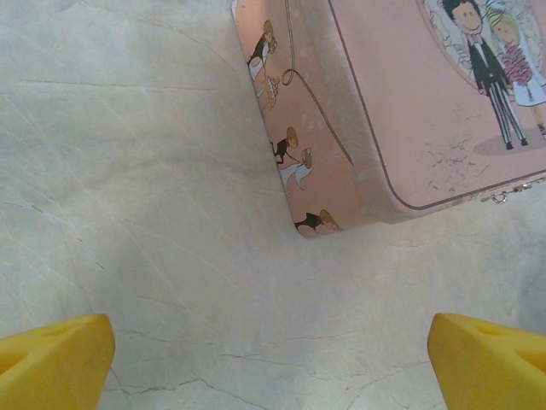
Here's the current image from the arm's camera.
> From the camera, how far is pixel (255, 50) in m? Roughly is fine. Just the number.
0.21
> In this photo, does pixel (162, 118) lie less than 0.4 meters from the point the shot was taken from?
yes
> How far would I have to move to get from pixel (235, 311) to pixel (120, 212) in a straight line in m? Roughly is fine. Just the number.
0.08
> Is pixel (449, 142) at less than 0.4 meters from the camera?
yes
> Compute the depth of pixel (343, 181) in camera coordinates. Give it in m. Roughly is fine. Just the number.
0.16
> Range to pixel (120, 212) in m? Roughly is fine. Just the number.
0.17
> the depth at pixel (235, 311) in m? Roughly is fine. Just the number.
0.19
